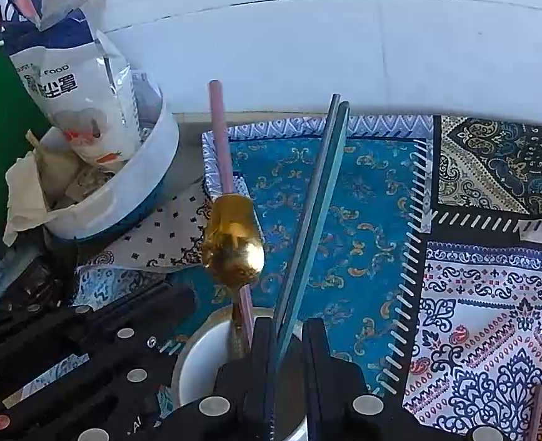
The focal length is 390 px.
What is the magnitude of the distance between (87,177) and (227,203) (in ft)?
0.804

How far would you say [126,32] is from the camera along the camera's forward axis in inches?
13.84

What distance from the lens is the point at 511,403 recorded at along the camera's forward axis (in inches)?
8.61

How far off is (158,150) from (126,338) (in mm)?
240

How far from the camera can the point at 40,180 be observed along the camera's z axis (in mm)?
338

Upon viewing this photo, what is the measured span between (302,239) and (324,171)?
0.033 m

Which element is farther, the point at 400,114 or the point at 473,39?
the point at 400,114

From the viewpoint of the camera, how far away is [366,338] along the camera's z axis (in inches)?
11.10

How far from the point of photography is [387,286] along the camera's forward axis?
30.1 centimetres

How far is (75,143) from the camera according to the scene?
1.041ft

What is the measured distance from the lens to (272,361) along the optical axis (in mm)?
94

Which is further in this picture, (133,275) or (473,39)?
(133,275)

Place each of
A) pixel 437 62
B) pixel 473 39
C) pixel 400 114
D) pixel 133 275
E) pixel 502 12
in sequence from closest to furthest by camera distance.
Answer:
pixel 502 12 < pixel 473 39 < pixel 437 62 < pixel 400 114 < pixel 133 275

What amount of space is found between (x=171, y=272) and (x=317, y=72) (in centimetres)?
23.3

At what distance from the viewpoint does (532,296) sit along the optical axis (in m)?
0.257

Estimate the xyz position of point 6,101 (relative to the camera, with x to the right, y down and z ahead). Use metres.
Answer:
(-0.315, -0.145, 0.366)

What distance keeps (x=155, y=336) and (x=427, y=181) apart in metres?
0.293

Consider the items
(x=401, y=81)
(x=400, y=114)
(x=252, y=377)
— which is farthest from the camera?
(x=400, y=114)

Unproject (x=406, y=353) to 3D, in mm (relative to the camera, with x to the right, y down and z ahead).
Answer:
(101, 99, 266)

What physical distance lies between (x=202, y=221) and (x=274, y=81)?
0.156 meters

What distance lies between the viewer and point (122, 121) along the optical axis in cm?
30.3

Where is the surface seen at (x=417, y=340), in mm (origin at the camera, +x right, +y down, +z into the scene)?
(111, 91, 269)

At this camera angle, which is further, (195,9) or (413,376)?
(195,9)
